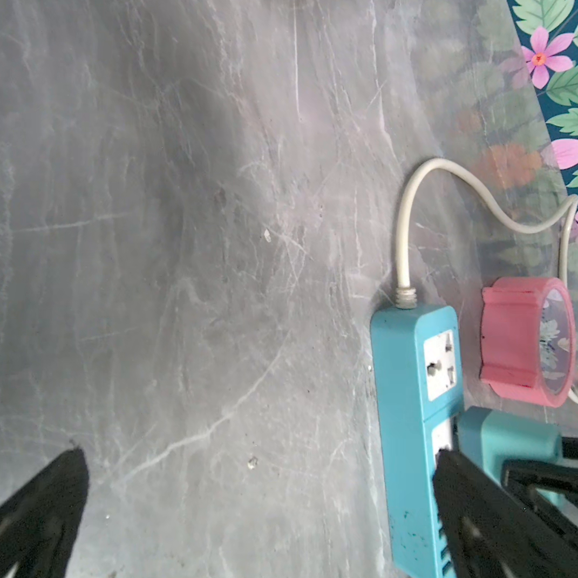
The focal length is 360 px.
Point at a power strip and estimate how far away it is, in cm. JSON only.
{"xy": [416, 352], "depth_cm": 20.5}
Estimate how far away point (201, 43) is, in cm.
16.7
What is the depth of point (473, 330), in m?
0.306
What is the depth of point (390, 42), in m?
0.256
